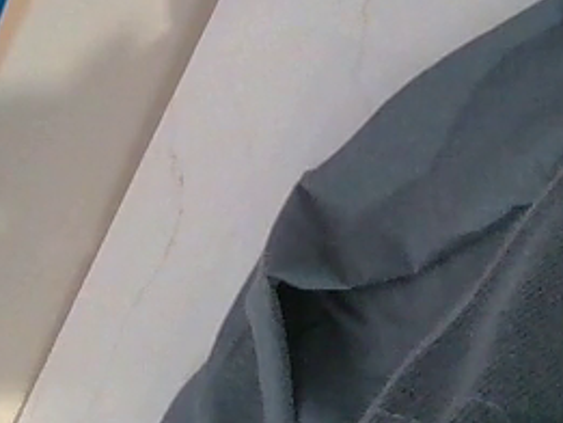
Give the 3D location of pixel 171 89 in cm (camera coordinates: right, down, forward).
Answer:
(-7.4, -8.3, 58.6)

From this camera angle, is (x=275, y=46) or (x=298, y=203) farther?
(x=275, y=46)

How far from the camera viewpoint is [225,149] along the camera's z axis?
0.537 m

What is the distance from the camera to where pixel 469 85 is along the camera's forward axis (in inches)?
14.63

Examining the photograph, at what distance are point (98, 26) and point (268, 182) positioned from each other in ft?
0.468

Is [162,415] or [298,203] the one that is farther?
[162,415]

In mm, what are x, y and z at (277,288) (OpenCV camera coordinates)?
(-1, 37, 408)

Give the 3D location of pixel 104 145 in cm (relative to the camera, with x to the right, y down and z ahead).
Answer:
(-11.8, -4.4, 58.5)

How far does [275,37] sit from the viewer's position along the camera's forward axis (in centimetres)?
51.1

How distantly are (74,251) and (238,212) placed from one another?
0.165 meters

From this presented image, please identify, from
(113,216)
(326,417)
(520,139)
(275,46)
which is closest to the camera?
(520,139)

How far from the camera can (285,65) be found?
19.78 inches

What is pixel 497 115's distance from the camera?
0.365 meters

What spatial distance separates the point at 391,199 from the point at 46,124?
255 millimetres

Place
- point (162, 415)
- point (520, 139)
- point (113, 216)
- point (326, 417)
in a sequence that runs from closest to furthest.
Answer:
point (520, 139)
point (326, 417)
point (162, 415)
point (113, 216)

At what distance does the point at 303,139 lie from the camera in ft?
1.600

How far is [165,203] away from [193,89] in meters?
0.079

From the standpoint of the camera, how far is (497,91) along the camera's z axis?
365mm

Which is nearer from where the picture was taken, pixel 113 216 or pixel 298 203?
pixel 298 203

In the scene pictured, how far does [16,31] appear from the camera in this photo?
502 mm

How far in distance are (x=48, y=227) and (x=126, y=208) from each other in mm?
54

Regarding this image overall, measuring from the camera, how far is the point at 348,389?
41.0 cm

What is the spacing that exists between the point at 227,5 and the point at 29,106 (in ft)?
0.454
